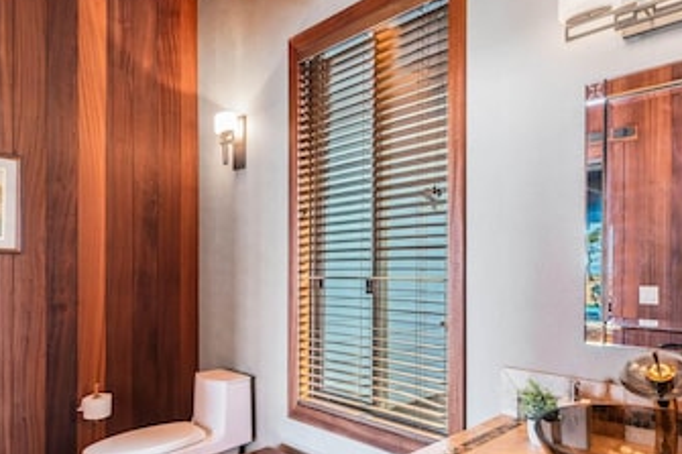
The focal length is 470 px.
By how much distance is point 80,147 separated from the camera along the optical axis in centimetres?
305

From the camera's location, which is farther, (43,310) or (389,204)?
(43,310)

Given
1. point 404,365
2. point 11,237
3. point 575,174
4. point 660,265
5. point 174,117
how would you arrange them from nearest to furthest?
point 660,265 → point 575,174 → point 404,365 → point 11,237 → point 174,117

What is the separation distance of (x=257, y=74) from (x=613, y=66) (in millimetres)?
2125

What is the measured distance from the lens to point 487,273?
1.59 metres

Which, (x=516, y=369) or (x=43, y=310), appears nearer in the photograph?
(x=516, y=369)

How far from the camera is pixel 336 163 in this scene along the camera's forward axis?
244 cm

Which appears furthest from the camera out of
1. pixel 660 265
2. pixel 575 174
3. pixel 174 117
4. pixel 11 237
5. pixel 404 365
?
pixel 174 117

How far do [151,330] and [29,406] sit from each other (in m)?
0.67

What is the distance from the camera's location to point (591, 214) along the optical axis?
1.29 metres

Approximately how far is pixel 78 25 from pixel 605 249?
120 inches

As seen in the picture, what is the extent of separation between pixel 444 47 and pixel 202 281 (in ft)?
7.37

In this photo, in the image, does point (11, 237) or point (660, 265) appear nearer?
point (660, 265)

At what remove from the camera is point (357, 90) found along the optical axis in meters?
2.34

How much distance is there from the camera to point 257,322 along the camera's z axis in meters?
2.83

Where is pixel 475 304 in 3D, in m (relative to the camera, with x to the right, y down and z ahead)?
(0.50, 0.29, 1.62)

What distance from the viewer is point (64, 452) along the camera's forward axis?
283cm

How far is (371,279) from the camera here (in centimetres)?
218

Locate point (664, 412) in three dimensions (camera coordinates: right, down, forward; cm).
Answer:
(83, 47, 100)

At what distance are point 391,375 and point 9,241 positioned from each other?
207 cm

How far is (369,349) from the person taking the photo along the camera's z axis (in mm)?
2151

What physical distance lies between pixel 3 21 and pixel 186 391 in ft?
7.27

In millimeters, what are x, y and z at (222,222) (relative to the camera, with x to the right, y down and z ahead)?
(-677, 1, 3209)
